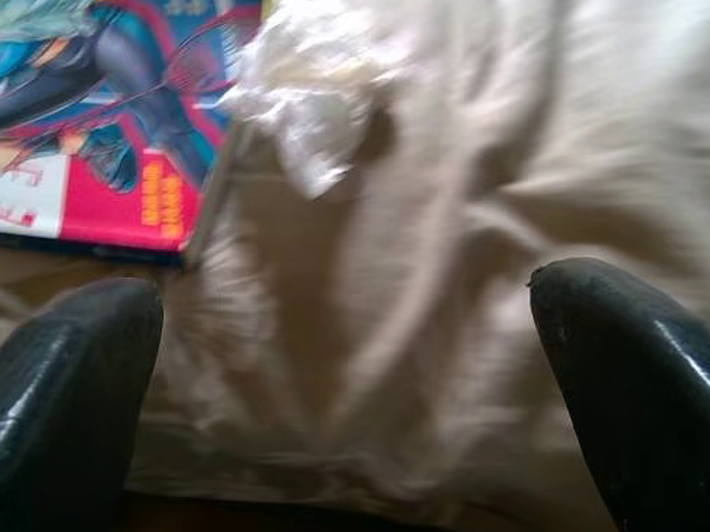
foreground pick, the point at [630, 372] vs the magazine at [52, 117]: the point at [630, 372]
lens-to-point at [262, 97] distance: 0.24 metres
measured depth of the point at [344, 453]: 0.22 metres
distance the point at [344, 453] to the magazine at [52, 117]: 0.19 metres
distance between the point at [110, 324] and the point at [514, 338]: 0.16 metres
